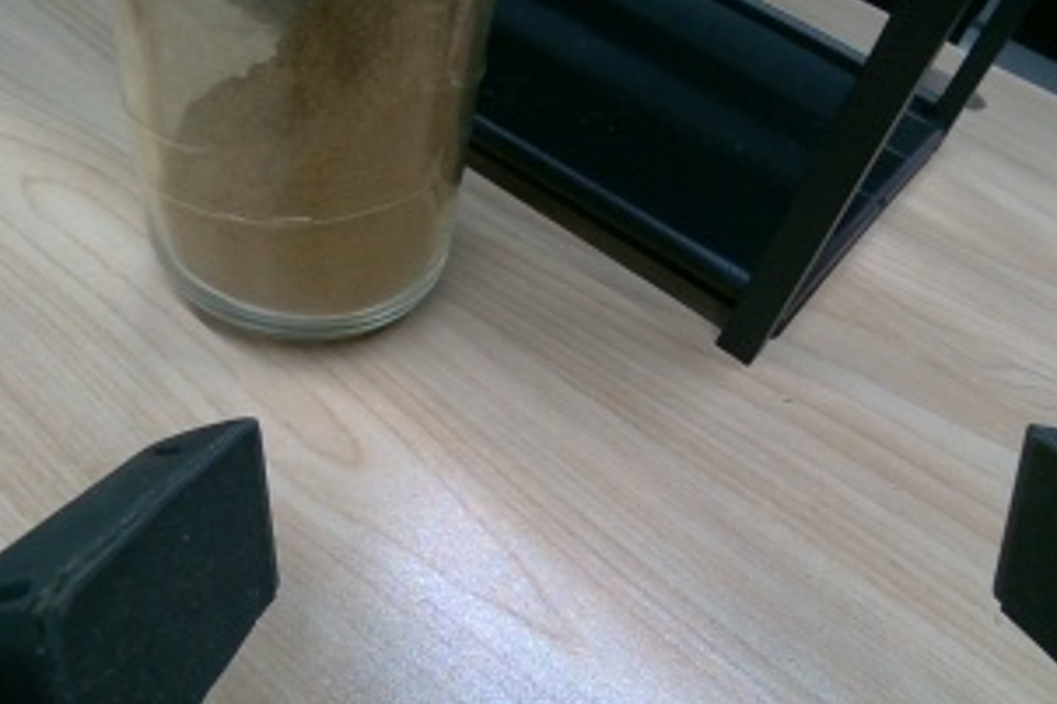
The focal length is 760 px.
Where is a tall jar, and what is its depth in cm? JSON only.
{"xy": [302, 71], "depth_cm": 7.6}
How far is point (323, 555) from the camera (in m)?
0.089
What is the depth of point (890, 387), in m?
0.137
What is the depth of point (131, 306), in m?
0.106
